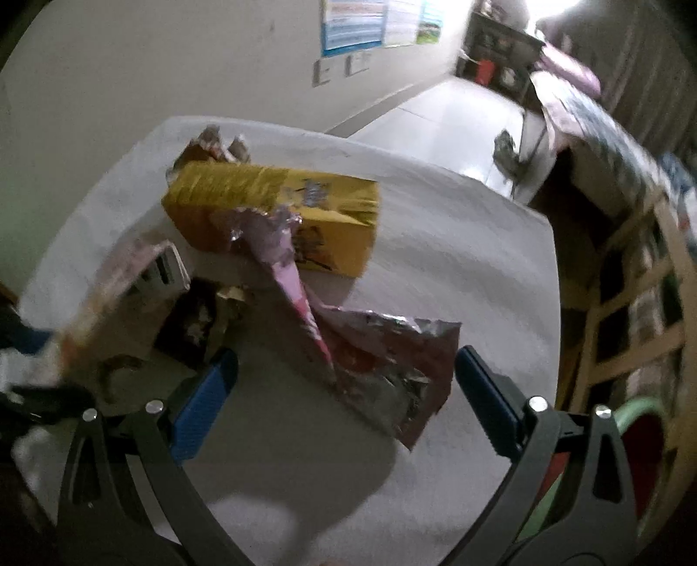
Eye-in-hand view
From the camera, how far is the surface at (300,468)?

11.8 centimetres

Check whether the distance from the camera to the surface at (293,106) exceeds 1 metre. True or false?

false

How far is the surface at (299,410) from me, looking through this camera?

13.5 centimetres

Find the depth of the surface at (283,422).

13.1 centimetres

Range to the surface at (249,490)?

10.7 centimetres

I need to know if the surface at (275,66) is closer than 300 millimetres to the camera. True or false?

false

